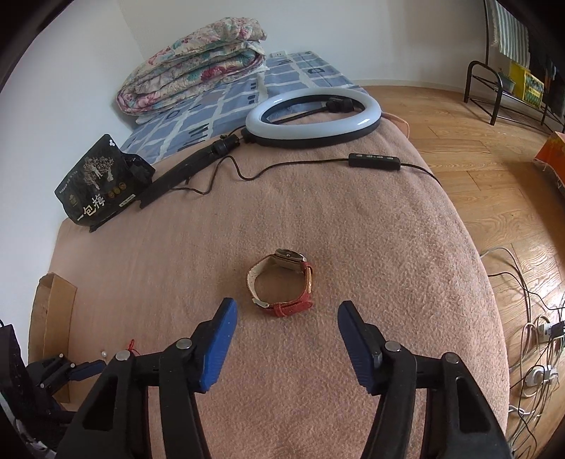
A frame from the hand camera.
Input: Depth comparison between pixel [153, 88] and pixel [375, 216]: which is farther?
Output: pixel [153, 88]
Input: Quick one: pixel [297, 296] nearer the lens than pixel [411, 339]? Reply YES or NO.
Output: NO
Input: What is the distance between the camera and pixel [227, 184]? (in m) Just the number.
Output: 0.300
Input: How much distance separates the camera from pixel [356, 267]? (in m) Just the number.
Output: 0.190
